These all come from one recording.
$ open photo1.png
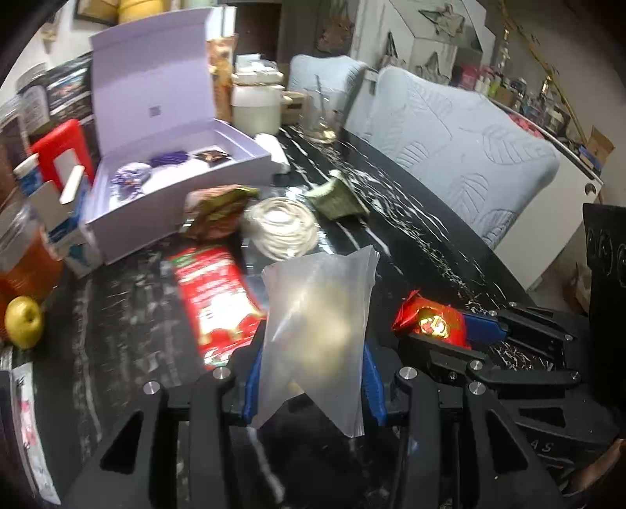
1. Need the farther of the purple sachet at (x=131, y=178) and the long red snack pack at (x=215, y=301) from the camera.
the purple sachet
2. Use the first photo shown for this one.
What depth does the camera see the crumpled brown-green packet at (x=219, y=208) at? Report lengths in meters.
0.189 meters
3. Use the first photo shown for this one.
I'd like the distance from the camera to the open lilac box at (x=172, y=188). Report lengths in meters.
0.201 meters
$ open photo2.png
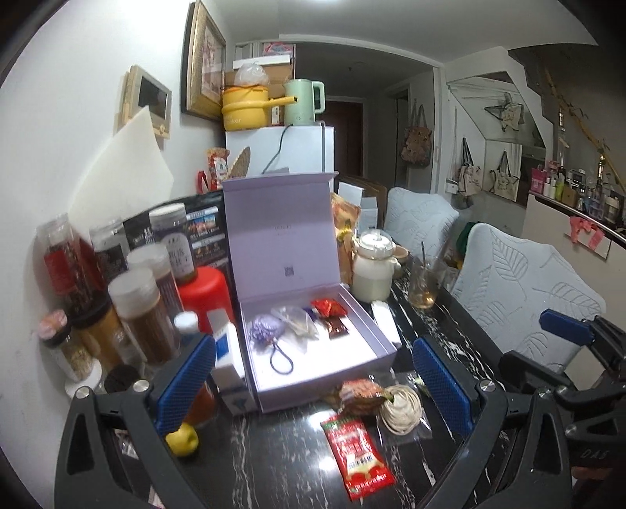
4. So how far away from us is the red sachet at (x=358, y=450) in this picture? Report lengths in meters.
0.239 meters
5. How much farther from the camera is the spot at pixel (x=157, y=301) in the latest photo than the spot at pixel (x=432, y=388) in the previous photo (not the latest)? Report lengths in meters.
0.150 meters
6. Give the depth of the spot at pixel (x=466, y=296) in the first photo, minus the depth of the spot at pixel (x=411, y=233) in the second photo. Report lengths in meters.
-0.644 meters
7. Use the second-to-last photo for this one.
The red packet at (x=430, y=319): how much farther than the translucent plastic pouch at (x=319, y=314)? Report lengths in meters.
0.022 meters
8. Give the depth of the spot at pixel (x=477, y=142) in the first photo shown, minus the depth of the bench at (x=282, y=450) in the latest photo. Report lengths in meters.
0.084 meters
